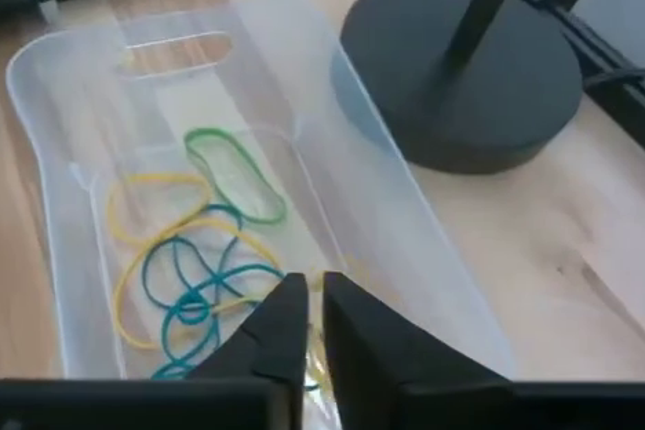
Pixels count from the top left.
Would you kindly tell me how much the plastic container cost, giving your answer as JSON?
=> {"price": null, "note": "The container's price can't be told from the photo."}
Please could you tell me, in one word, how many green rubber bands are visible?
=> One
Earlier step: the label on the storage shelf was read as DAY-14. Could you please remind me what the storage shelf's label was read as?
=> It was read as DAY-14.
Report the distance the bin at <241, 197> lies ahead of the fingertips along the gripper's heading.
=> Around 14.1cm
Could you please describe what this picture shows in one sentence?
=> A gripper's dark jaws reach into a translucent plastic container holding green, yellow and blue rubber bands, with a round black base beside it on a light wooden surface.
